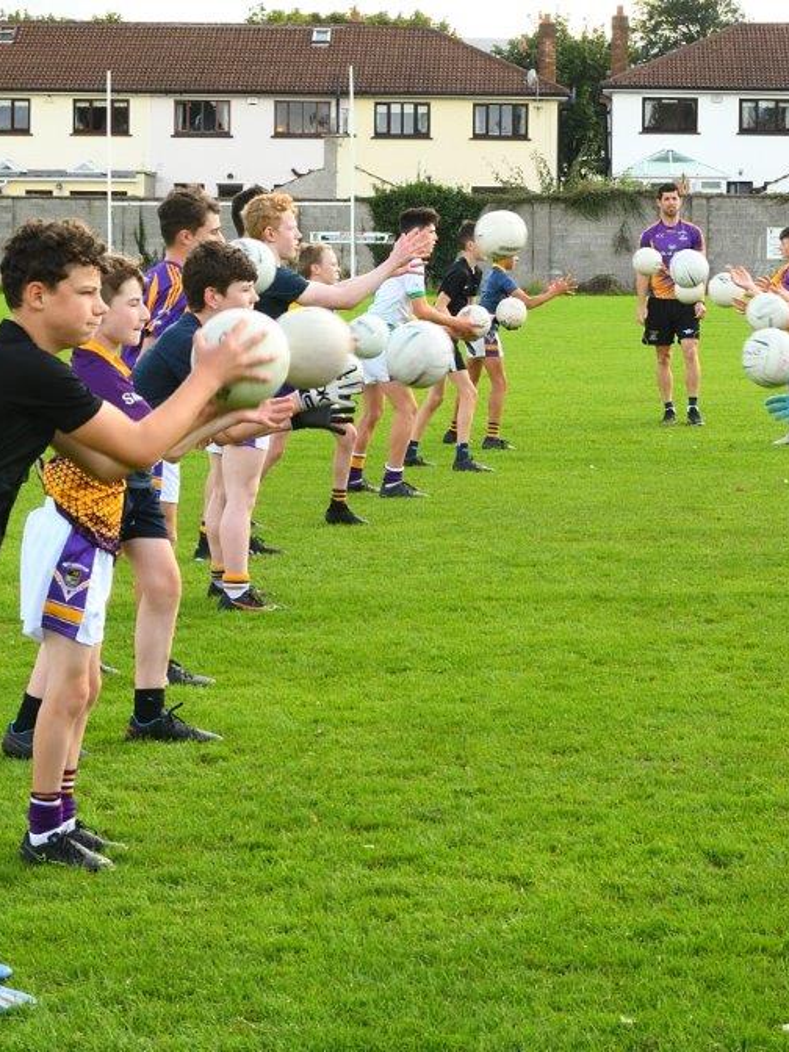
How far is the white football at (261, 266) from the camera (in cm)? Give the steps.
Endpoints: (237, 238), (265, 291)
Real size ≈ 29.5 cm
Size in pixels = √((265 − 237)² + (291 − 238)²) = 60 px
Focal length ≈ 1820 px
Distance from the camera = focal length × real size / size in pixels = 1820 × 29.5 / 60 = 894.8 cm
